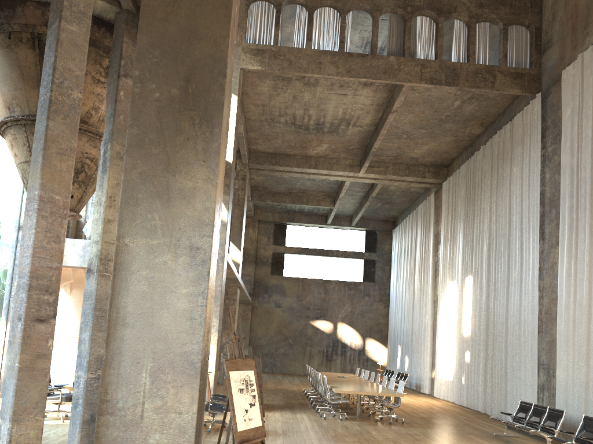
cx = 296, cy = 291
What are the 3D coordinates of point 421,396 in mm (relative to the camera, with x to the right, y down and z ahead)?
(5060, 4269, 20538)

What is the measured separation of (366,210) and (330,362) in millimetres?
8857

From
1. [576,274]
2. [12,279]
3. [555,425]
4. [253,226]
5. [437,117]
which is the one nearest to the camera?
[555,425]

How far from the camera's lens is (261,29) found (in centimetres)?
1369

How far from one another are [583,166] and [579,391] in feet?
15.9

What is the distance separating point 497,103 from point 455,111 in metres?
1.25

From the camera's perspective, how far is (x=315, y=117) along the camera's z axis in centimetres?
1710

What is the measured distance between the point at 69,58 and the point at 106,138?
6.15 ft

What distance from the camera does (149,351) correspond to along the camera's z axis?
18.6ft

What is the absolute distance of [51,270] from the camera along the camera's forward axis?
5092 mm

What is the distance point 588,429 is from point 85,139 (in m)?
9.82

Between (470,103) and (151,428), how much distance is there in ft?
46.0

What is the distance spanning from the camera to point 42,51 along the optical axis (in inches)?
293

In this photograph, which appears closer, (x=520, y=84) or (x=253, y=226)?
(x=520, y=84)

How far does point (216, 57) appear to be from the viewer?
605cm

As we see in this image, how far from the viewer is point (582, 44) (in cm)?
1172

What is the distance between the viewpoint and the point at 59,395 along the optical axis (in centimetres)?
972

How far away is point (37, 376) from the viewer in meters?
4.98

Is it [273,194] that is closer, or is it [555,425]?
[555,425]

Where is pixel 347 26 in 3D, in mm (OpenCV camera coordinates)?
(1375, -7189, 13814)

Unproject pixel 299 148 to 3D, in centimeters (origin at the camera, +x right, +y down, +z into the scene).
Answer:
(12, -557, 1987)

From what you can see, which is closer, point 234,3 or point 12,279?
point 234,3

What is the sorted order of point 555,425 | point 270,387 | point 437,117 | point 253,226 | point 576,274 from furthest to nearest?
1. point 253,226
2. point 270,387
3. point 437,117
4. point 576,274
5. point 555,425
